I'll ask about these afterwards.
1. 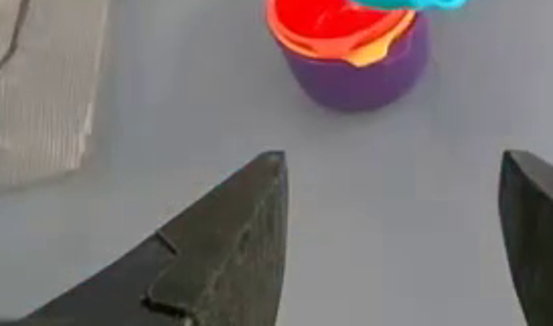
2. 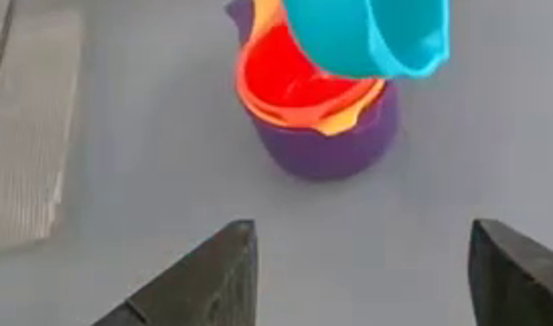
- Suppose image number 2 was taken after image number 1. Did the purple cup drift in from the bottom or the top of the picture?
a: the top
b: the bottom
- a
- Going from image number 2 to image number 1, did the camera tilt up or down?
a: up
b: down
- b
